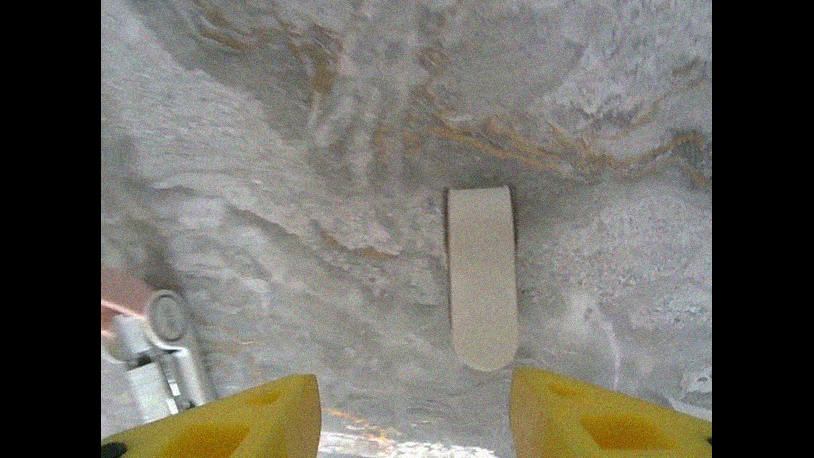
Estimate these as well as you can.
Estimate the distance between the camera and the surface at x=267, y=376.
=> 20.4 cm
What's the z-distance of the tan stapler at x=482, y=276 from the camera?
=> 15.1 cm
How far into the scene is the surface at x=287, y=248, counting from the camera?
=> 20.1 cm
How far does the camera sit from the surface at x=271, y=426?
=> 6.9 cm
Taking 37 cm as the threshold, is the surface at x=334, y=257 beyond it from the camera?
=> No
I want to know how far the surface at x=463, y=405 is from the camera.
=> 19.1 cm
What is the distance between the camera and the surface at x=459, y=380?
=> 19.0 cm
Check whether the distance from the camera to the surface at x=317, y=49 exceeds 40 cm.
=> No
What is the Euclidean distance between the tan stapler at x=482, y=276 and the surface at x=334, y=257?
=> 7.3 cm
